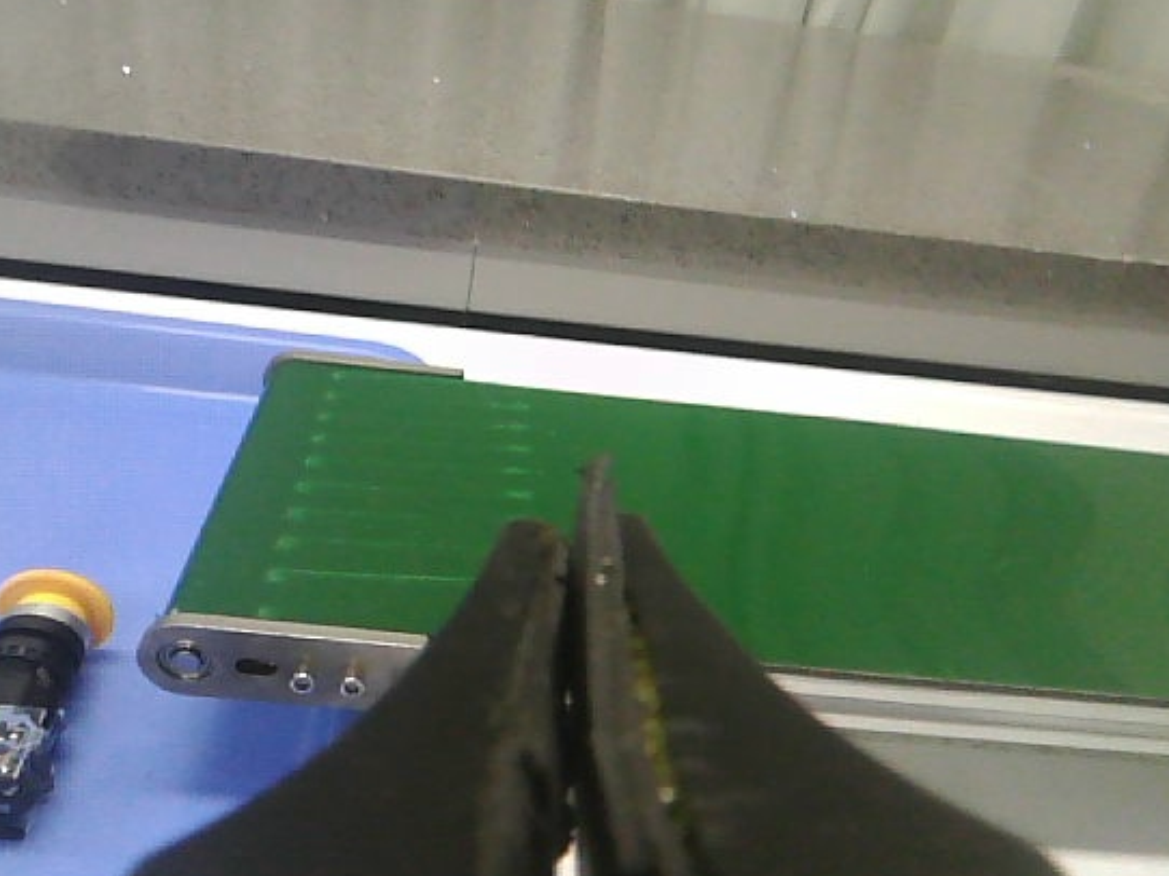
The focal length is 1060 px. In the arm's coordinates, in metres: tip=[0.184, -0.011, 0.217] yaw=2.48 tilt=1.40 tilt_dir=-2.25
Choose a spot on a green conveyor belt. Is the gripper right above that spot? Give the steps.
Green conveyor belt: pixel (855, 546)
Spot straight below the gripper: below the picture
Error right in the picture ≈ 0.127 m
Error up in the picture ≈ 0.206 m
Picture right, in the arm's axes = (cos(yaw), sin(yaw)) = (cos(2.48), sin(2.48)) = (-0.789, 0.614)
Picture up, in the arm's axes = (-sin(yaw), cos(yaw)) = (-0.614, -0.789)
Move = error right × picture right + error up × picture up = 0.127 × (-0.789, 0.614) + 0.206 × (-0.614, -0.789) = (-0.227, -0.085) m
Goal = tip + move = (0.184, -0.011) + (-0.227, -0.085) = (-0.043, -0.096) m
Length of the move = √((-0.227)² + (-0.085)²) = 0.242 m
Lined up (within 0.02 m)? 0.242 ≥ 0.02, so no
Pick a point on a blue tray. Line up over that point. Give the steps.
Blue tray: pixel (54, 434)
Spot straight below the gripper: below the picture
Error right in the picture ≈ -0.188 m
Error up in the picture ≈ 0.296 m
Picture right, in the arm's axes = (cos(yaw), sin(yaw)) = (cos(2.48), sin(2.48)) = (-0.789, 0.614)
Picture up, in the arm's axes = (-sin(yaw), cos(yaw)) = (-0.614, -0.789)
Move = error right × picture right + error up × picture up = -0.188 × (-0.789, 0.614) + 0.296 × (-0.614, -0.789) = (-0.033, -0.349) m
Goal = tip + move = (0.184, -0.011) + (-0.033, -0.349) = (0.151, -0.360) m
Length of the move = √((-0.033)² + (-0.349)²) = 0.351 m
Lined up before moving (within 0.02 m)? 0.351 ≥ 0.02, so no
